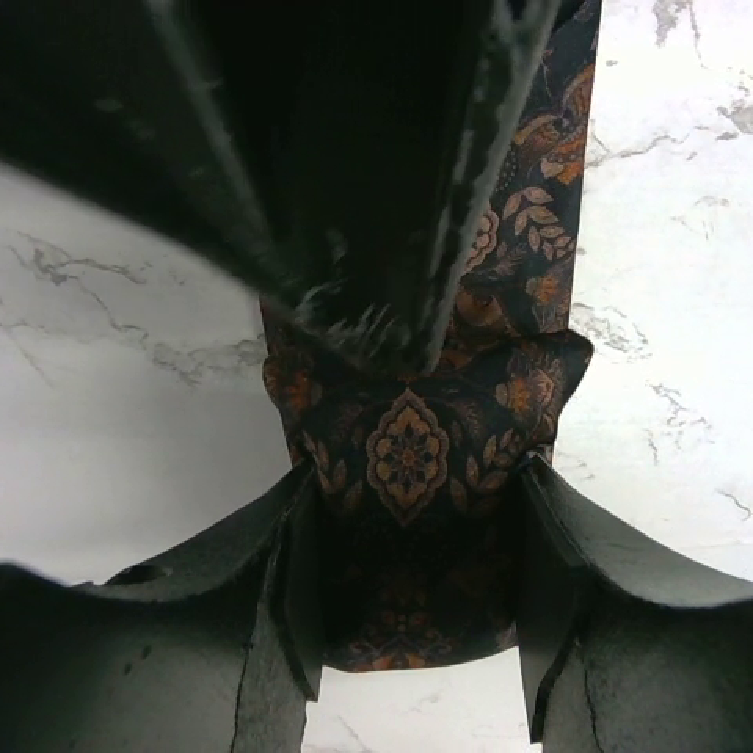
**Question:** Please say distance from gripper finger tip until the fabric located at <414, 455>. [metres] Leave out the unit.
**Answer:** 0.036

